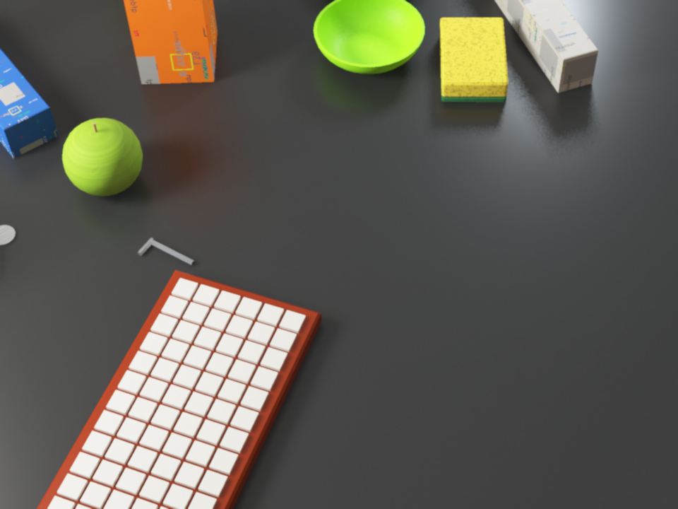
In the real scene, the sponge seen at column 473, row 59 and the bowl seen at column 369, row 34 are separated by 12 cm, point to point.
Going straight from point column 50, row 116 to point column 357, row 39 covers 30 cm.
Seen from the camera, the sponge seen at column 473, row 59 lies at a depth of 113 cm.
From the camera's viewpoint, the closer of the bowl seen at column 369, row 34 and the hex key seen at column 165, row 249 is the hex key.
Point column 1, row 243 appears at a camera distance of 104 cm.
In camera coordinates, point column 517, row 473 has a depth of 89 cm.
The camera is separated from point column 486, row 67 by 112 cm.
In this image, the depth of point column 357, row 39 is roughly 118 cm.
